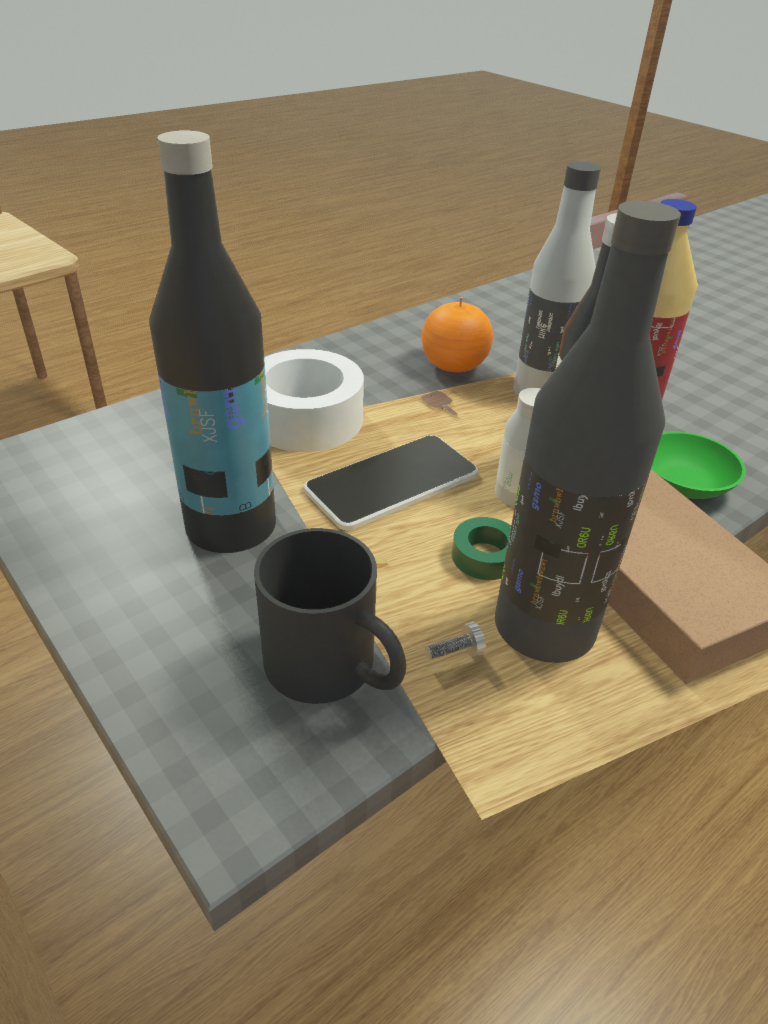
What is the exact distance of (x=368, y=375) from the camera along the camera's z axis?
844 mm

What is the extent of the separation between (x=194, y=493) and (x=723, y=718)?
1.150m

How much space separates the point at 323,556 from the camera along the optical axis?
0.522 m

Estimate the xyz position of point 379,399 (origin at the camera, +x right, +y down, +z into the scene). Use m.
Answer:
(-0.005, -0.119, 0.806)

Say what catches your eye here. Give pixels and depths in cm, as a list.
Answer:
- bottle (589,454): 42.7 cm

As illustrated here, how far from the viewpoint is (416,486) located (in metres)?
0.678

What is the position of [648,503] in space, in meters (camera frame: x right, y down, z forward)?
(0.216, -0.007, 0.623)

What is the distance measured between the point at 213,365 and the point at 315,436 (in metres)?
0.216

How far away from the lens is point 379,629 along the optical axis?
459 mm

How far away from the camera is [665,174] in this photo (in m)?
3.977

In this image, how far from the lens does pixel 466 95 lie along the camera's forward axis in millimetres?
5286

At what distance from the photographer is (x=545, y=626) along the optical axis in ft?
1.701

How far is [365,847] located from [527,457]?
0.886m

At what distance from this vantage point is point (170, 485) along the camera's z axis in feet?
2.234

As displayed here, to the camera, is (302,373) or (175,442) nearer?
(175,442)

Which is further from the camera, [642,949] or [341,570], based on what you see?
[642,949]

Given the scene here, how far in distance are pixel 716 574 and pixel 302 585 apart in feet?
0.993

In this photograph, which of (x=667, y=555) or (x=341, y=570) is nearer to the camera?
(x=341, y=570)
